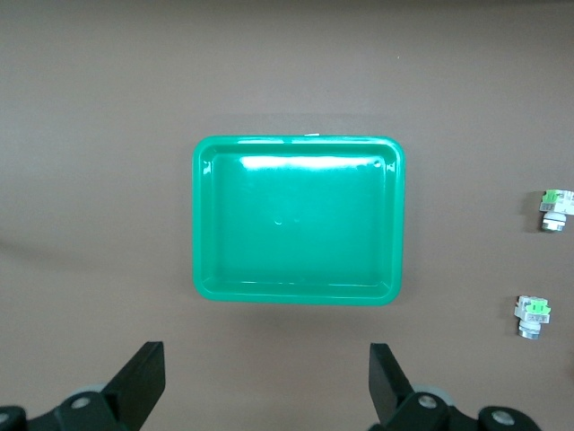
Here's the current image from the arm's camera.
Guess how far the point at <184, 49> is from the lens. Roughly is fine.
Around 56 cm
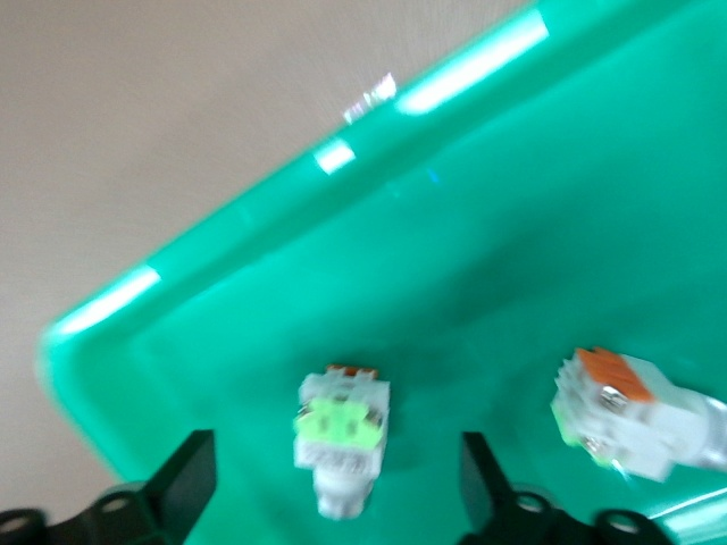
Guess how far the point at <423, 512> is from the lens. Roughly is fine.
Around 22 cm
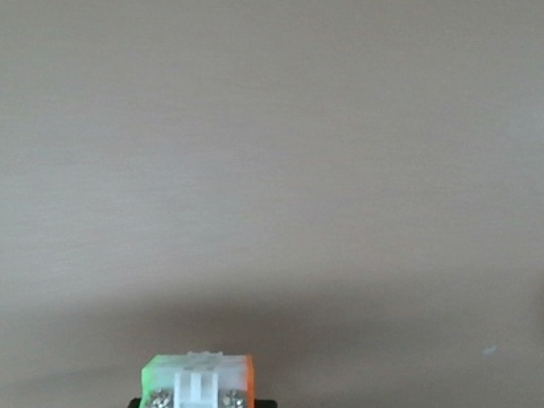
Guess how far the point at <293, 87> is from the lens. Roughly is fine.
Around 21 cm
